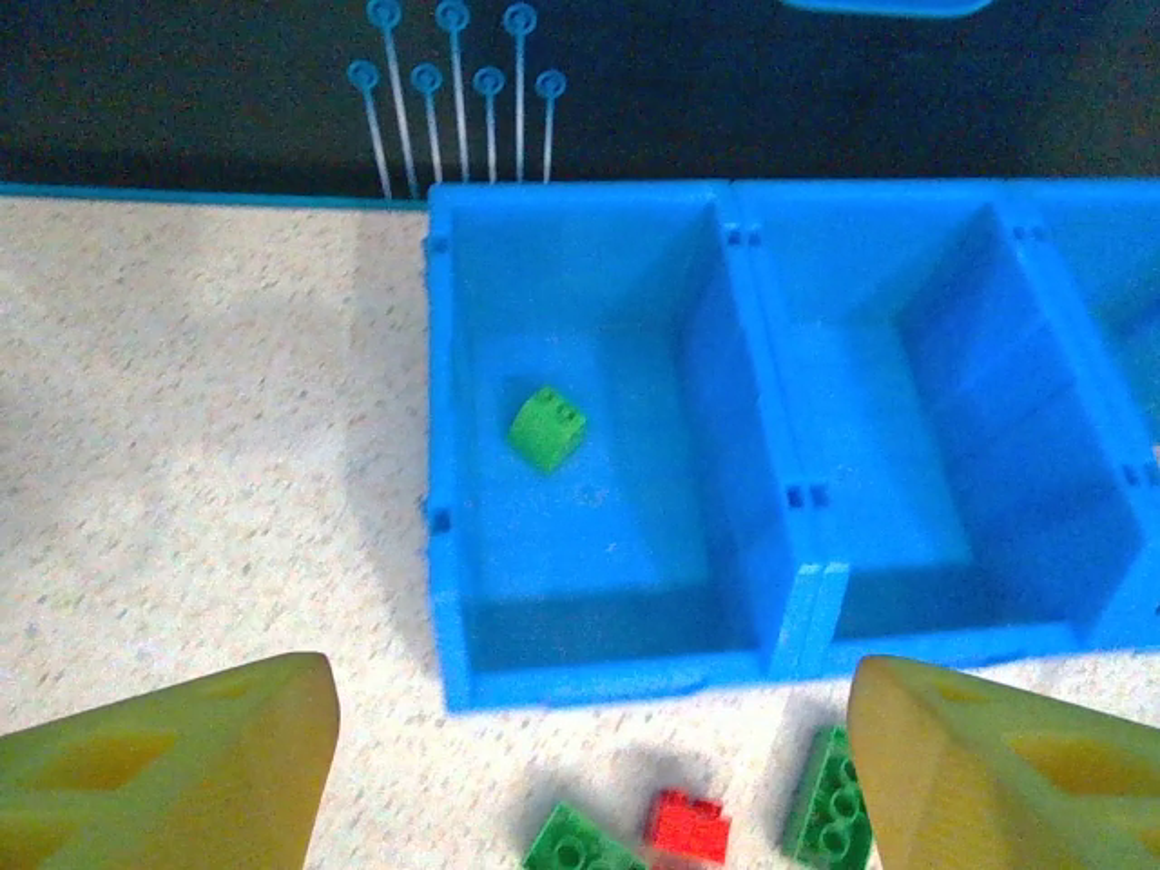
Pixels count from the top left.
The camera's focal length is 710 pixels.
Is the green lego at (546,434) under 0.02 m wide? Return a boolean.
False

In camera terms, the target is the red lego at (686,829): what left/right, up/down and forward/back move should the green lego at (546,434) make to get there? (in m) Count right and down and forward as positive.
(0.064, 0.172, -0.079)

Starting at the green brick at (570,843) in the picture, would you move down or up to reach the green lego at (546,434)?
up

